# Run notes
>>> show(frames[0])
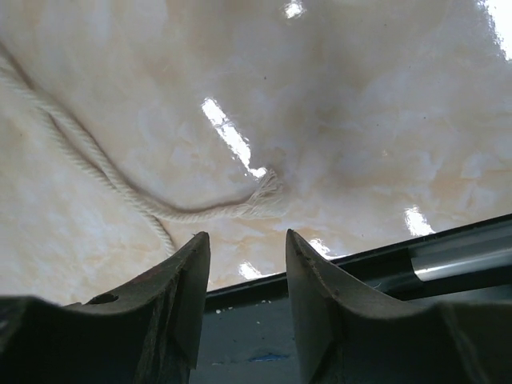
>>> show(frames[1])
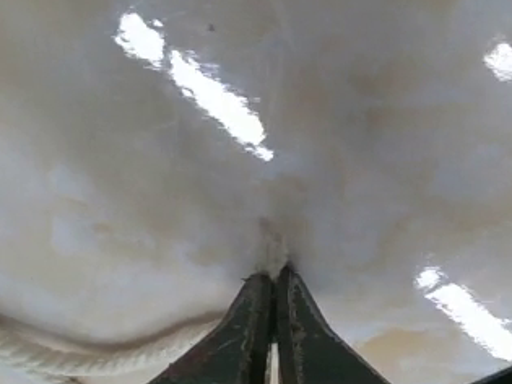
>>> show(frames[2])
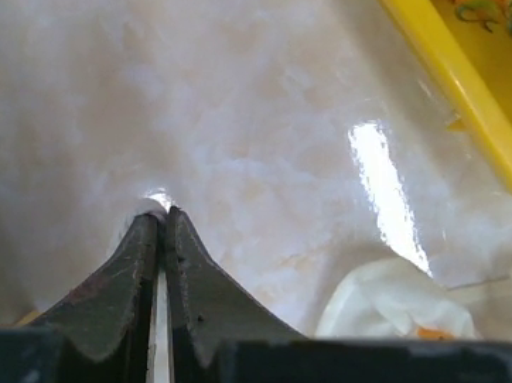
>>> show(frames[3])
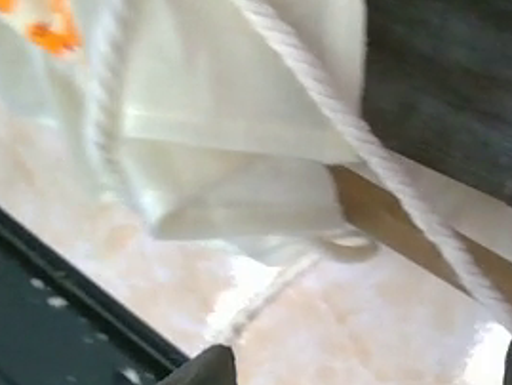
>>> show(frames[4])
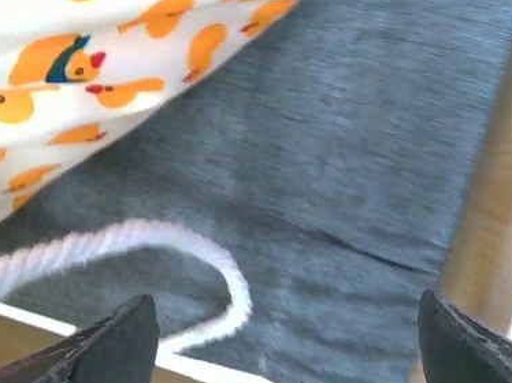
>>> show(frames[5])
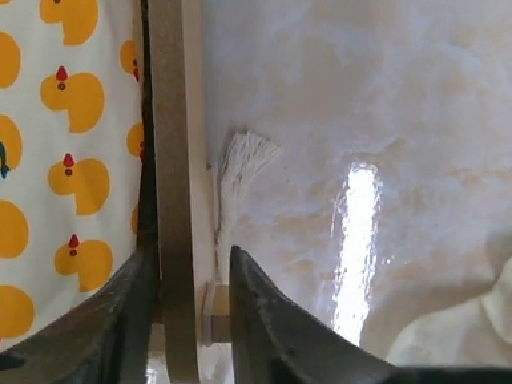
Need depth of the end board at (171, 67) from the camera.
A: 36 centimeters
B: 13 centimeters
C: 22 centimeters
B

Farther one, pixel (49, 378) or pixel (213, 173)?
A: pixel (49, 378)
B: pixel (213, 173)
B

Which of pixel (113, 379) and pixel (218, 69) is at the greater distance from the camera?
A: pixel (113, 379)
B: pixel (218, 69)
B

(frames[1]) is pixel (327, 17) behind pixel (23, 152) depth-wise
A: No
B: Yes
A

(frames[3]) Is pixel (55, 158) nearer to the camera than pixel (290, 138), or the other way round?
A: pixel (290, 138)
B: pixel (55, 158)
A

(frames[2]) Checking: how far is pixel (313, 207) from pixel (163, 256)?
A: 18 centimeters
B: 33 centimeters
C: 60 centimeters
A

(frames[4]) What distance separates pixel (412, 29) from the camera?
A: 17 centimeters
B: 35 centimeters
A

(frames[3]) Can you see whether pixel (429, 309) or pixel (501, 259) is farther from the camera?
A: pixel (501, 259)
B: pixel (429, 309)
B

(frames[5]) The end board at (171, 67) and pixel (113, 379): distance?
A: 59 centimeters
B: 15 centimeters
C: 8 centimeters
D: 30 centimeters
C

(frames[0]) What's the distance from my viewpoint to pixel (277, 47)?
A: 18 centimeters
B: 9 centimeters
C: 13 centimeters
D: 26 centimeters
C

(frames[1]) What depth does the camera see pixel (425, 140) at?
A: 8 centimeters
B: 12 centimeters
B

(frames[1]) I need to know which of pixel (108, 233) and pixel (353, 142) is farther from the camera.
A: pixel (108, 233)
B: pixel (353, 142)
A

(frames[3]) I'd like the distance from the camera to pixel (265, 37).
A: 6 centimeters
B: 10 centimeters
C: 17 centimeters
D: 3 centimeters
C

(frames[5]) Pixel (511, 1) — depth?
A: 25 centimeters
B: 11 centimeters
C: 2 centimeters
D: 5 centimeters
A

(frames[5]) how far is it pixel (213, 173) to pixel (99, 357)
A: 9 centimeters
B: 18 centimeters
B

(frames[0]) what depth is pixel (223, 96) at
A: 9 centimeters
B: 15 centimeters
B

